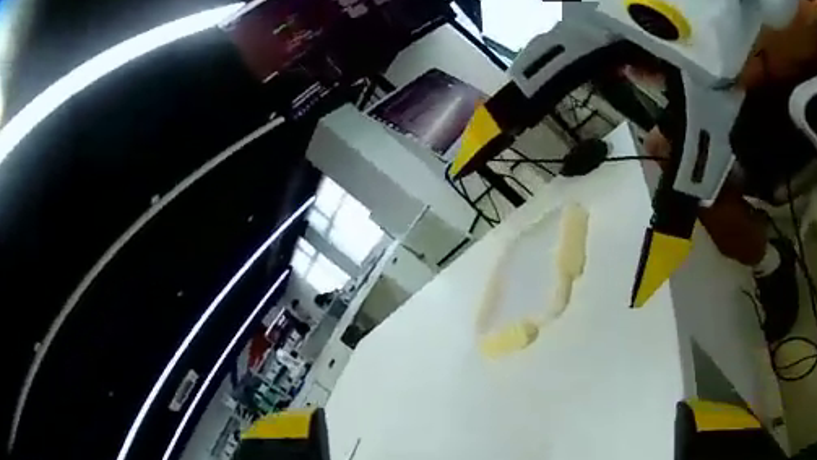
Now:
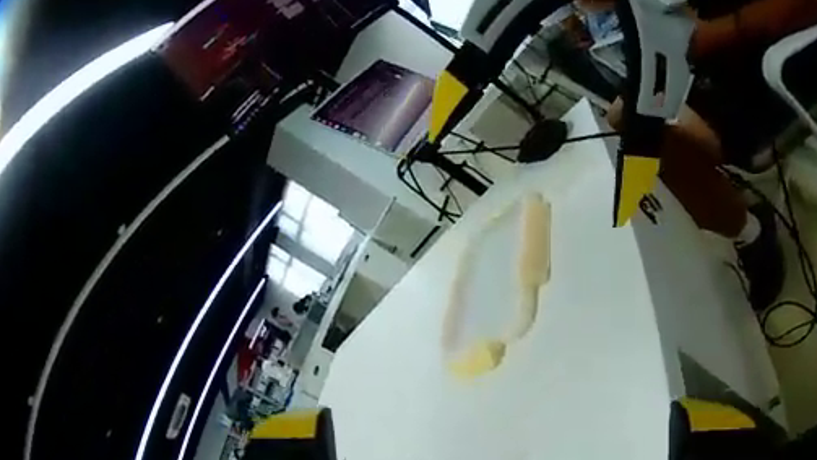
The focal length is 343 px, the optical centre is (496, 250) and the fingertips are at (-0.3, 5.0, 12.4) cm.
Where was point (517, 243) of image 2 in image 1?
[555, 241]
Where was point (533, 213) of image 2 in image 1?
[572, 219]
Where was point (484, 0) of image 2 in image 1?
[537, 46]
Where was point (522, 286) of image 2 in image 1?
[558, 275]
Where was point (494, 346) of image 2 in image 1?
[527, 327]
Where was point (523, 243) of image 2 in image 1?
[561, 241]
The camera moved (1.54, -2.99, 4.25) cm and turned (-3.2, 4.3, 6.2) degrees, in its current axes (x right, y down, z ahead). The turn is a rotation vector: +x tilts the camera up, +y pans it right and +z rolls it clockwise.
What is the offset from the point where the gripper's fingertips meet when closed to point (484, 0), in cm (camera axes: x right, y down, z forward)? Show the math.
In image 1: (537, 46)
Lens distortion: too large to triangulate
Depth ≈ 14.6 cm
Right of the camera ≈ -0.6 cm
Down from the camera ≈ -13.2 cm
Offset = (right, down, depth) - fingertips = (-0.6, -13.2, 14.6) - (-0.3, 5.0, 12.4) = (-0.3, -18.2, 2.2) cm
Between the fingers? no
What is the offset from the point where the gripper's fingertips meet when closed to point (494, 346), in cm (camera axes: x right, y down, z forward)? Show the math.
In image 1: (527, 327)
Lens distortion: small
Without the rotation = (527, 327) rotated by (3.2, -4.3, -6.2) degrees = (508, 304)
Shift in y = 304 - 346 = -42 px
Pixels from centre = 304 - 250 = 54 px
Depth = (focal length * move down - pixels from centre * move ahead) / shift = (343 * (-2.99) - 54 * 4.25) / (-42) = (-1025.57 - 229.5) / (-42) = -1255.07 / (-42) = 29.9 cm
Right of the camera ≈ -0.2 cm
Down from the camera ≈ 8.6 cm
Offset = (right, down, depth) - fingertips = (-0.2, 8.6, 29.9) - (-0.3, 5.0, 12.4) = (0.1, 3.6, 17.5) cm
Between the fingers? no
